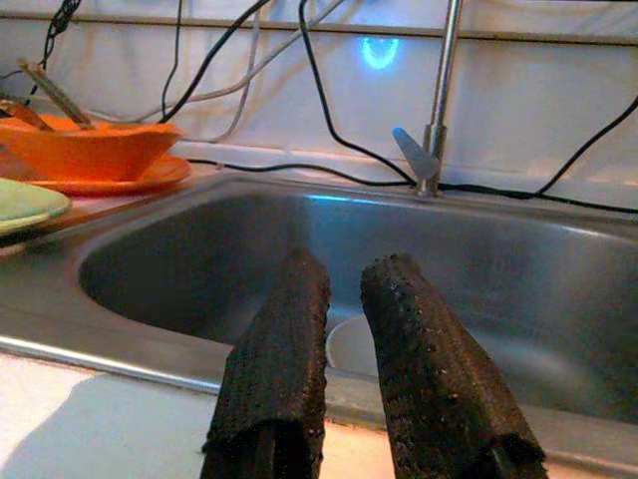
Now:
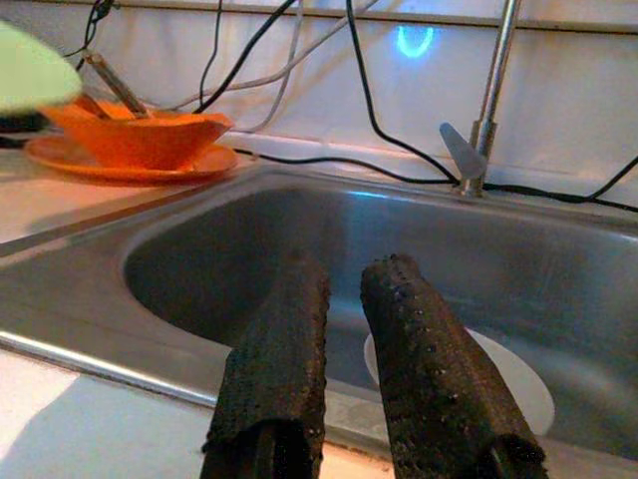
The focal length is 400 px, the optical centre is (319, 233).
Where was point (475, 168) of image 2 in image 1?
[428, 169]
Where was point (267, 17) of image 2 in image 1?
[225, 30]
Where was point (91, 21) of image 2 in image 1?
[49, 36]
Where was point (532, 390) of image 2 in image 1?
hidden
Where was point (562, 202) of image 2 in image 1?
[513, 198]
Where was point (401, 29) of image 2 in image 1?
[354, 40]
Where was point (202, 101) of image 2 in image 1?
[165, 112]
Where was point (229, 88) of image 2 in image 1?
[190, 99]
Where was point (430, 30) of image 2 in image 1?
[381, 40]
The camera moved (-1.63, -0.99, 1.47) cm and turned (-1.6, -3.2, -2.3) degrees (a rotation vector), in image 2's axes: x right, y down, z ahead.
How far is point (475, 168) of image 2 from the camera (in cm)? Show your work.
Same point in image 1: (428, 169)
Lens distortion: small
Without the rotation = (428, 169) rotated by (1.6, 3.2, 2.3) degrees = (456, 161)
Disparity in x = 456 - 475 = -19 px
Pixels from centre = 456 - 319 = 137 px
Depth = (focal length × move right - pixels from centre × move ahead) / disparity = (400 × (-1.63) - 137 × 1.47) / (-19) = (-652 - 201.39) / (-19) = -853.39 / (-19) = 44.9 cm
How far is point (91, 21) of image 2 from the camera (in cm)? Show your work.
Same point in image 1: (49, 36)
Lens distortion: small
Without the rotation = (49, 36) rotated by (1.6, 3.2, 2.3) degrees = (85, 19)
Disparity in x = 85 - 91 = -6 px, too small to triangulate
Estimated depth ≈ 59.7 cm
